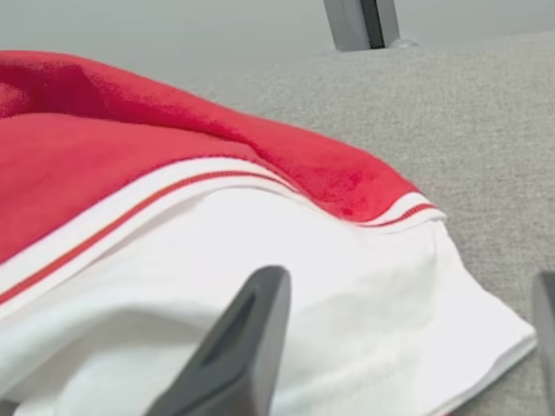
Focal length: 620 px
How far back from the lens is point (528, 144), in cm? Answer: 22.1 cm
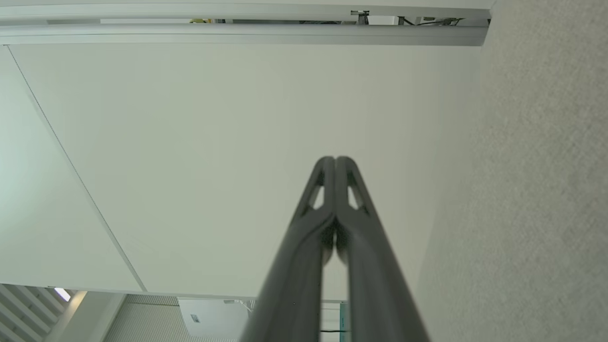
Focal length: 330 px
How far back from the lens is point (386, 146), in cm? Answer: 79.1 cm
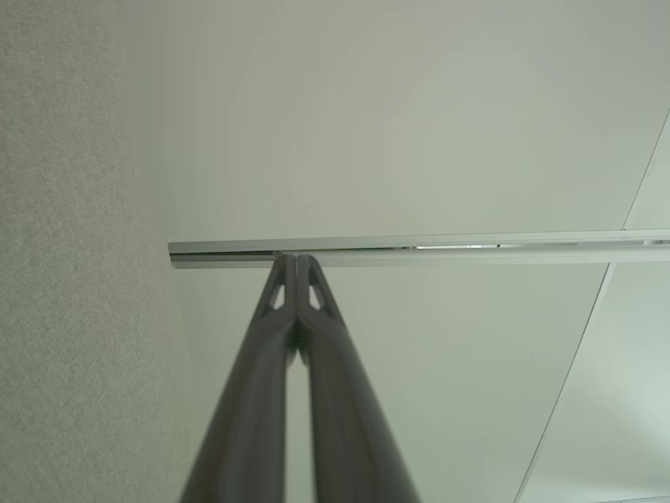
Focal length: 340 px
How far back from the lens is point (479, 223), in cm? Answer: 73.6 cm
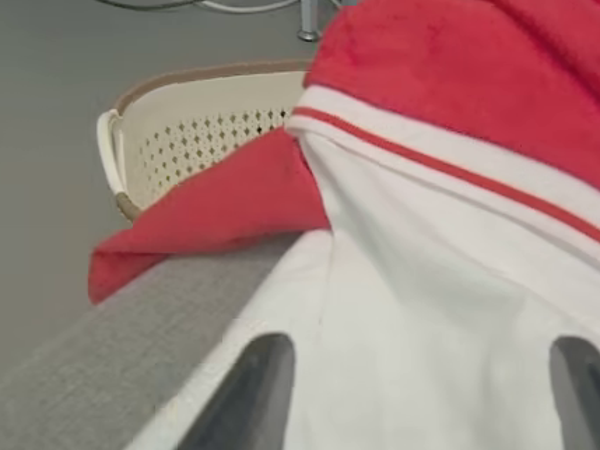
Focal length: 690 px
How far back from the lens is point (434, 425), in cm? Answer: 16.2 cm
